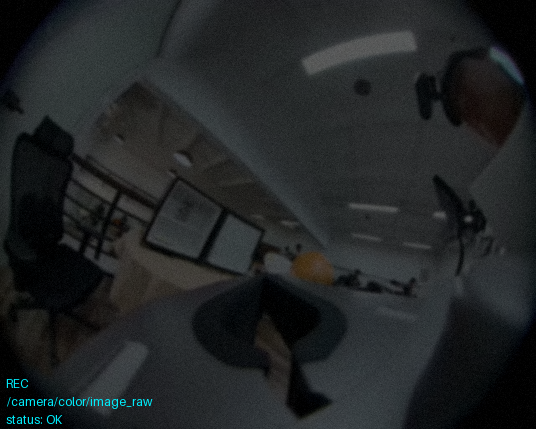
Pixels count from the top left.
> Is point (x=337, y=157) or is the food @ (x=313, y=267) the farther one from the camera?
The farther one is point (x=337, y=157).
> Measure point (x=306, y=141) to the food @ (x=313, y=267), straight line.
Just about 294 cm.
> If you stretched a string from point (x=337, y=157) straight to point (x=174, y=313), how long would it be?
Around 319 cm.
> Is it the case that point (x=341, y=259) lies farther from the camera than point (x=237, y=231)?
Yes
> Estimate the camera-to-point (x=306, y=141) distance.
About 248 cm from the camera.
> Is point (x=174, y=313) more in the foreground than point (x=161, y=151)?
Yes
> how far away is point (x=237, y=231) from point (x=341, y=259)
588 cm or so.
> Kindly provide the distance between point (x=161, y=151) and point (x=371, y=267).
Approximately 931 cm.
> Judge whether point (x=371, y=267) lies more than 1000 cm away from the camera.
No
